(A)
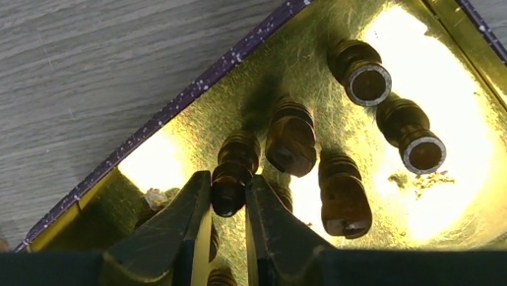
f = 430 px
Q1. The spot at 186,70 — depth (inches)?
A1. Approximately 6.7 inches.

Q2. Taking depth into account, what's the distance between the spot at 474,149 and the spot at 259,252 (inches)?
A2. About 4.8 inches.

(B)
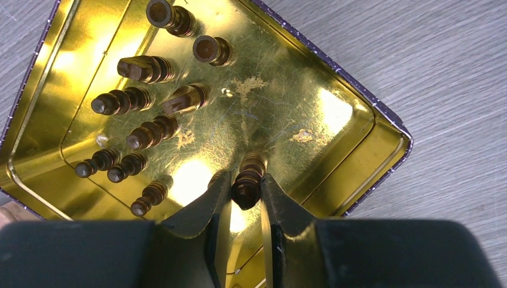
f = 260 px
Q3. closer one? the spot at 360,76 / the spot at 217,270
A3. I'd say the spot at 217,270.

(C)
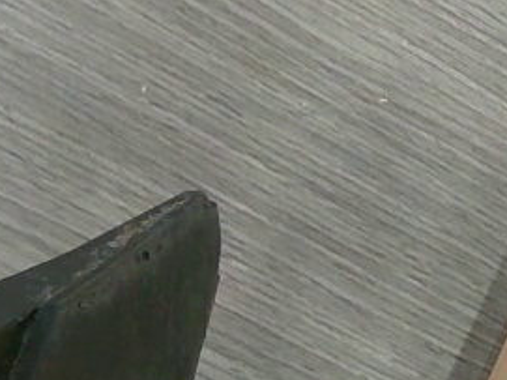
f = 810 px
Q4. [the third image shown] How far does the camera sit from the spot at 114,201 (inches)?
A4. The depth is 8.7 inches.

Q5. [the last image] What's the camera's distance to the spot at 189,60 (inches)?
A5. The spot at 189,60 sits about 9.0 inches away.

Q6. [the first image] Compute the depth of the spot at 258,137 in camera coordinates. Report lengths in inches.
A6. Estimated at 6.9 inches.

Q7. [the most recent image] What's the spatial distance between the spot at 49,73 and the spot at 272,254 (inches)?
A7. Around 2.9 inches.

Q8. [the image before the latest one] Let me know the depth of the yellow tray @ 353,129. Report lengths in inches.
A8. Its depth is about 6.5 inches.

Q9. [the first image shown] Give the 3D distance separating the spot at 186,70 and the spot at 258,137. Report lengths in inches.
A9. The distance is about 1.6 inches.

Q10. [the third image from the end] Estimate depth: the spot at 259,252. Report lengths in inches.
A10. The camera is 3.3 inches from the spot at 259,252.

